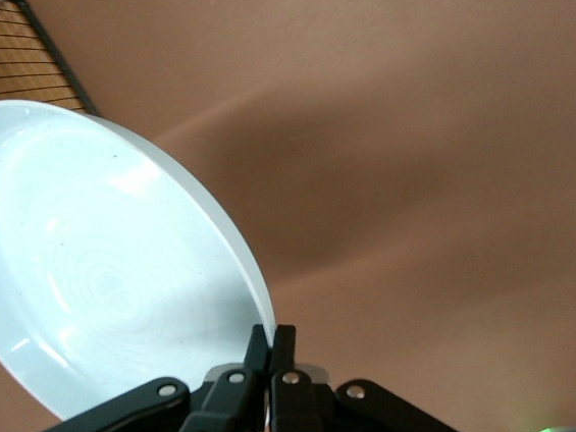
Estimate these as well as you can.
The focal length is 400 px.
Is the point at (x=18, y=175) more than 8.4 centimeters from where the picture was taken?
Yes
Which is closer to where the photo was taken from, the point at (x=213, y=193) or the point at (x=62, y=209)?
The point at (x=62, y=209)
Depth check: which is nearer the camera, the point at (x=347, y=351) or the point at (x=418, y=9)?
The point at (x=418, y=9)
